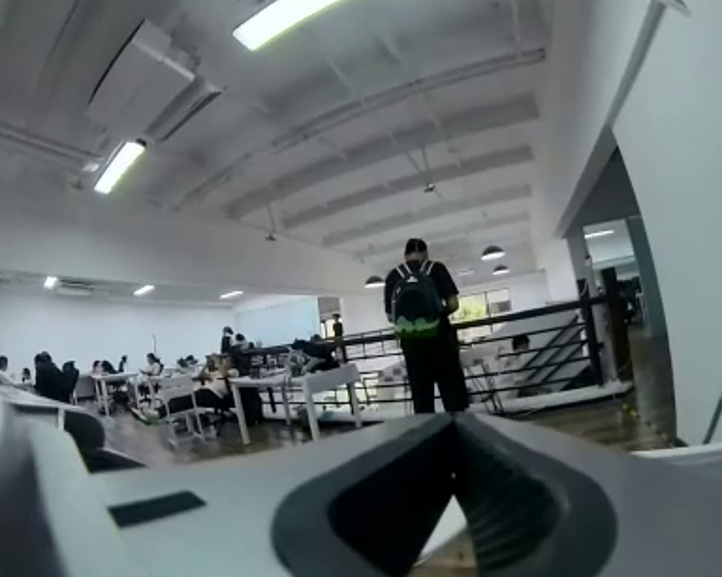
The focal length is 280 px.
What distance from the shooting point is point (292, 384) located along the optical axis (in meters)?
2.737

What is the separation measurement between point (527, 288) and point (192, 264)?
5.656 meters

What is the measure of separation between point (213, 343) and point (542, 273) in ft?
19.888

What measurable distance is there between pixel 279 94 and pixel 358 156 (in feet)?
5.310

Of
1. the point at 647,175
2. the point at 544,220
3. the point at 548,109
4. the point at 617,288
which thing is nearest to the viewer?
the point at 647,175

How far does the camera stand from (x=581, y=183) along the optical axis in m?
2.002

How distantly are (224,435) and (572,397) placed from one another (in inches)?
161.69

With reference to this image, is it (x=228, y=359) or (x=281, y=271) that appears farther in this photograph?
(x=281, y=271)

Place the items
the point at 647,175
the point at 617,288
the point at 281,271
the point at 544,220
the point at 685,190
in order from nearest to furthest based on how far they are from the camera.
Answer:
the point at 685,190 → the point at 647,175 → the point at 617,288 → the point at 544,220 → the point at 281,271

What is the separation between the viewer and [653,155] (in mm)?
808

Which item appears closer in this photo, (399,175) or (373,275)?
(399,175)

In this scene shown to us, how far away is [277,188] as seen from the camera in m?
4.706

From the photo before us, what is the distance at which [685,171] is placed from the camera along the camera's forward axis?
0.606 m

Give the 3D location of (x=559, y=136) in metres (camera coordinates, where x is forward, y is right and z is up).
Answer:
(2.184, 1.930, 1.605)

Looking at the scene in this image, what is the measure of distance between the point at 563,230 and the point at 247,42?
4203 millimetres

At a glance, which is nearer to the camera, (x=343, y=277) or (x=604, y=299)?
(x=604, y=299)

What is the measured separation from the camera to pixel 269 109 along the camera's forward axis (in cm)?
280.9

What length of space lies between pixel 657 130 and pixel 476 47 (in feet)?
6.316

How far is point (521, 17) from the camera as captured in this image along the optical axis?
59.75 inches

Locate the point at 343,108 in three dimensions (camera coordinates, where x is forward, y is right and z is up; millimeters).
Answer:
(2755, -283, 1867)

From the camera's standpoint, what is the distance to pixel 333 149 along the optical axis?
12.514 ft

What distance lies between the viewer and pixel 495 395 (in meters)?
2.461

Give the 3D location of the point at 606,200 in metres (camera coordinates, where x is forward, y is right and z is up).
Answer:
(3.033, 3.546, 1.346)
